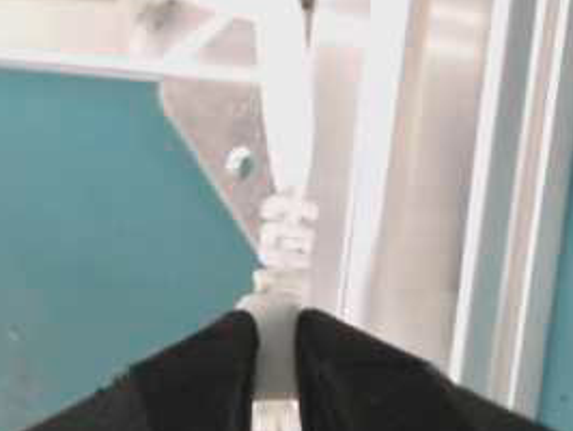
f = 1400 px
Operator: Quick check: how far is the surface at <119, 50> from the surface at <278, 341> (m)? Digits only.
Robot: 0.072
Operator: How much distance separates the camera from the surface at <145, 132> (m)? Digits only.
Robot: 0.250
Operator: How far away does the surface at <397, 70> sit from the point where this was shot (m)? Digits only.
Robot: 0.190
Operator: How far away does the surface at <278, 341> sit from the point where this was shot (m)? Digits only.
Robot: 0.160
